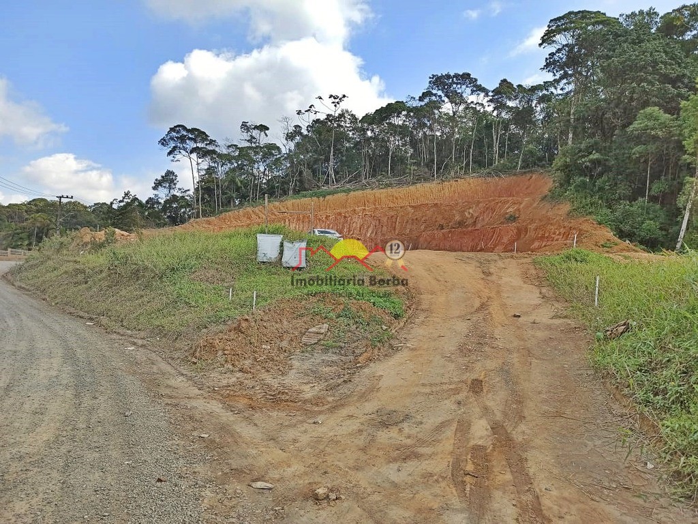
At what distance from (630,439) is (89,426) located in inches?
258

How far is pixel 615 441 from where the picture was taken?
4.70 meters

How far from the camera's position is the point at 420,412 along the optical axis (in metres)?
5.65

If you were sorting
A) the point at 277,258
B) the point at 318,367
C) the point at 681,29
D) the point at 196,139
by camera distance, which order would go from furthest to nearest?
the point at 196,139, the point at 681,29, the point at 277,258, the point at 318,367

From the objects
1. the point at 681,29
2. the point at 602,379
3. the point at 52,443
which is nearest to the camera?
the point at 52,443

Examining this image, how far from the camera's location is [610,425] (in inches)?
198

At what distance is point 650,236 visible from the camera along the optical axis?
20.6 meters

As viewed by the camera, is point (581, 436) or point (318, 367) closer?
point (581, 436)

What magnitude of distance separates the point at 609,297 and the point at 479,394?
4.74m

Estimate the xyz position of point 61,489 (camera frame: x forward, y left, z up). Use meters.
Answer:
(3.80, 2.68, -2.12)

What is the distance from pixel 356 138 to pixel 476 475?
5436 centimetres

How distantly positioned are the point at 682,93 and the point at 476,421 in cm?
2583

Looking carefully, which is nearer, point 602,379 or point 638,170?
point 602,379

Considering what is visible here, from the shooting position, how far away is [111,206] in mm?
59062

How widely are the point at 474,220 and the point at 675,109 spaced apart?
13.0 meters

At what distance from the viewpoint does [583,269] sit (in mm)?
13016

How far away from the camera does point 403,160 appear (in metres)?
54.5

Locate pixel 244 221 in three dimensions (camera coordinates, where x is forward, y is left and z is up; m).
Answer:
(39.38, 10.10, 3.91)

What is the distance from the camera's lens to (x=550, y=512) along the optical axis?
3.57 meters

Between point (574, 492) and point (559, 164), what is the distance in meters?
25.5

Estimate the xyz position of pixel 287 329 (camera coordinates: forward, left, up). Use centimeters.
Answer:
(912, 136, -150)

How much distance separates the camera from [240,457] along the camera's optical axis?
457 centimetres
